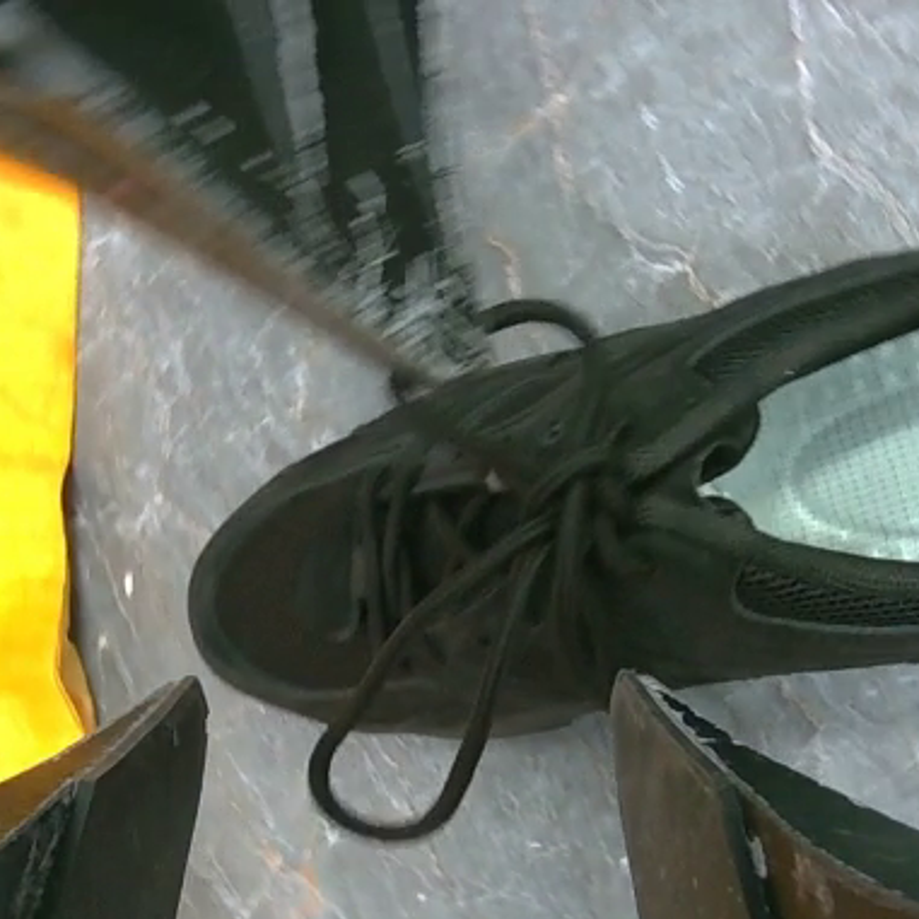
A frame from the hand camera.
- Compared with panning left, does panning the camera right carry more or less chance of the shoe at (905, 457) blocking the middle of the view?
[a] more [b] less
- a
- On which side of the shoe at (905, 457), left or right as the camera sees it, should a brace go so it doesn't tip when the gripper pulls it sideways?
[a] left [b] right
- a
